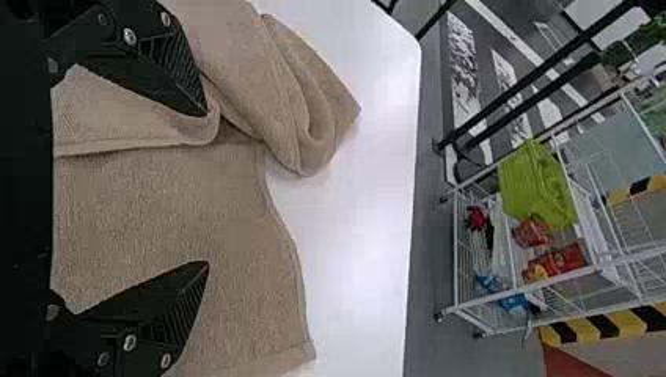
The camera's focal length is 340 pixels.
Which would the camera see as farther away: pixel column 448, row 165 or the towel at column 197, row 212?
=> Pixel column 448, row 165, it's more distant.
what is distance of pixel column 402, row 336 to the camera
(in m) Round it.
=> It's 0.33 m away.
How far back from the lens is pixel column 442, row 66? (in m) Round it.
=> Roughly 2.90 m from the viewpoint.
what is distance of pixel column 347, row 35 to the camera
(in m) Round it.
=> 0.56 m, roughly.
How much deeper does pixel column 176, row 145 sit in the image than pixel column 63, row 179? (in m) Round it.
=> About 0.06 m further away.
